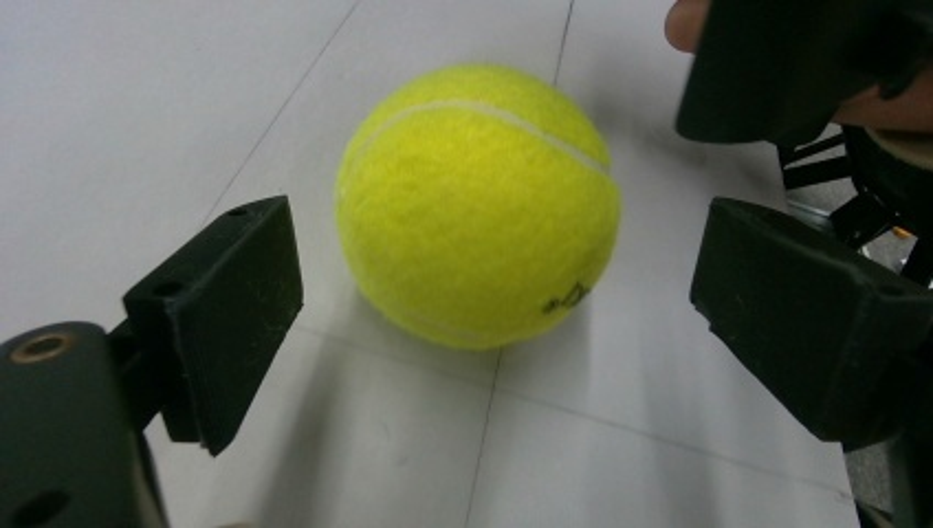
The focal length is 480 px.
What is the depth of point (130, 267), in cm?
12.6
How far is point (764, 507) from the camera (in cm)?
12.9
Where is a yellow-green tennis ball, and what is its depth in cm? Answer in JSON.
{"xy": [480, 203], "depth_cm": 8.7}
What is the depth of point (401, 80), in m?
0.191
